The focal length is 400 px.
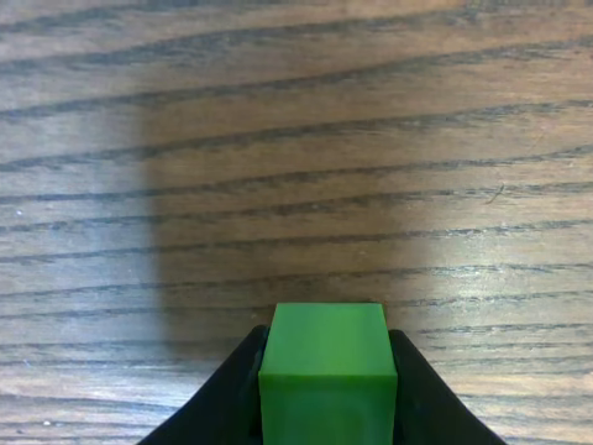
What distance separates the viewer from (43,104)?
9.2cm

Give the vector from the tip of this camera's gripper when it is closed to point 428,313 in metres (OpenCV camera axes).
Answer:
(0.025, -0.007, 0.003)

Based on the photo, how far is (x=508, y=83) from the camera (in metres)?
0.083

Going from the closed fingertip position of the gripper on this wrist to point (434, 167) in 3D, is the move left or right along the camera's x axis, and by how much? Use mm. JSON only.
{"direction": "right", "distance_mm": 23}

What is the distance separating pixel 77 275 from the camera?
103 mm

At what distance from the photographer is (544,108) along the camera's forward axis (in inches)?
3.28

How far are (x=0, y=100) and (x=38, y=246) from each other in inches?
1.33

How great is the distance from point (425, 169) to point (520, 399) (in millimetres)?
71

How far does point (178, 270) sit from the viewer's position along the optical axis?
0.331 ft

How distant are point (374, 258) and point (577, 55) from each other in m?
0.062

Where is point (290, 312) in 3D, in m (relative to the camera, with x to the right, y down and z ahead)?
(-0.001, 0.021, 0.093)

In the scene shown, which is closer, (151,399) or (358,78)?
(358,78)

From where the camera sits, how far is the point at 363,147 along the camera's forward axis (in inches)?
3.50

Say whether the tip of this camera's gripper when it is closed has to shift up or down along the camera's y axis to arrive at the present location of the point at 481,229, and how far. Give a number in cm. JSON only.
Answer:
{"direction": "up", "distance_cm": 2.8}

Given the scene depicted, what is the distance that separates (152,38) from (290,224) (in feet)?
0.160

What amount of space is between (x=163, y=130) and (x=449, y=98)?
0.205 feet

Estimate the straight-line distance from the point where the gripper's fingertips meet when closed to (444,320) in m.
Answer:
0.030

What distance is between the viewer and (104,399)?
114 mm

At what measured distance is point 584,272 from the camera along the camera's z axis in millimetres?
94

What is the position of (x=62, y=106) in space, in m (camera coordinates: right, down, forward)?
(-0.051, -0.025, 0.092)

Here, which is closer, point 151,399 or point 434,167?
point 434,167

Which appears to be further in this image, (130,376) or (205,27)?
(130,376)

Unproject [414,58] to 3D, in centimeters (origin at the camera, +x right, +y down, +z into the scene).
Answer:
(2.5, -3.4, 8.3)

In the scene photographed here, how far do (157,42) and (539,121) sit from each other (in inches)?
3.28

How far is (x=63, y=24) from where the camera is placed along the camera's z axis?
8.7 cm
